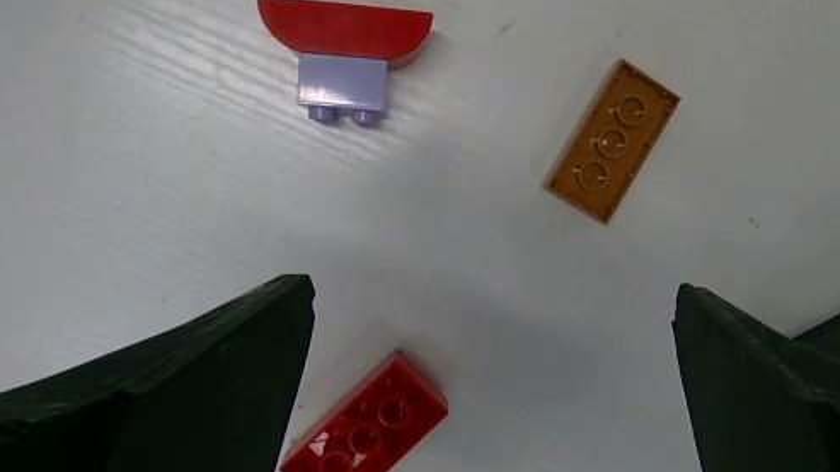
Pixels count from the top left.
Prompt: Would a leftward swipe starting at the light purple lego at x=333, y=82, as seen by the camera, head toward the orange-brown lego at x=631, y=111?
Response: no

Prompt: Project the centers of the orange-brown lego at x=631, y=111 and the light purple lego at x=333, y=82 onto the image's horizontal axis. Which end of the resulting interval, left or right, comes from the light purple lego at x=333, y=82?
Response: left

